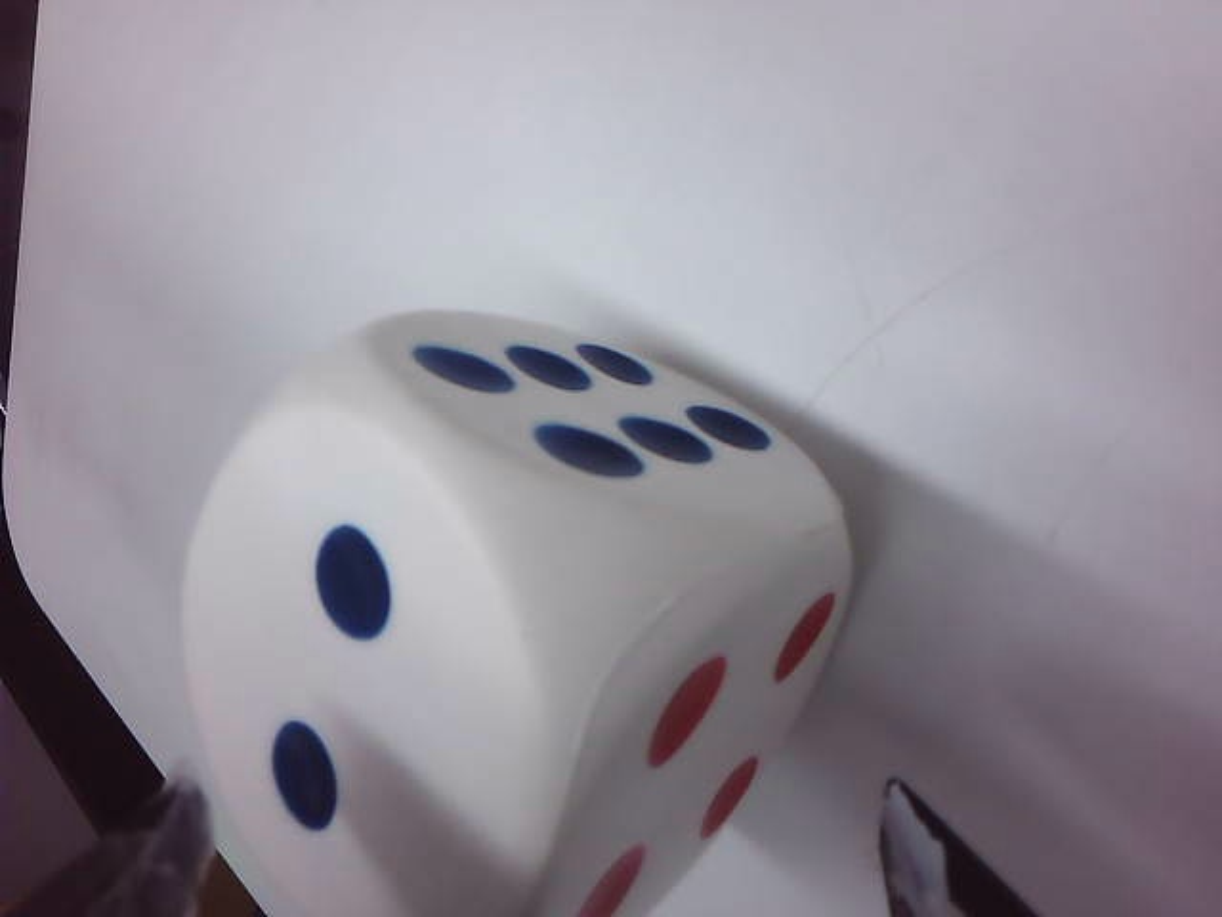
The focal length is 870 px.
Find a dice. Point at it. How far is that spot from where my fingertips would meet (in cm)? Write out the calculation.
Where the fingertips would meet: at (540, 794), depth ≈ 9.6 cm
Dice: at (516, 587), depth ≈ 10.0 cm
Ahead = object depth - fingertip depth = 10.0 - 9.6 = 0.4 cm
Right of the fingertips ≈ -0.3 cm
Down from the fingertips ≈ -2.2 cm
Distance = √(ahead² + right² + down²) = √(0.4² + (-0.3)² + (-2.2)²) = 2.3 cm
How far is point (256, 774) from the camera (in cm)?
13.2
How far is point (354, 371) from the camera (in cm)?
11.9
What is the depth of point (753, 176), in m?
0.163
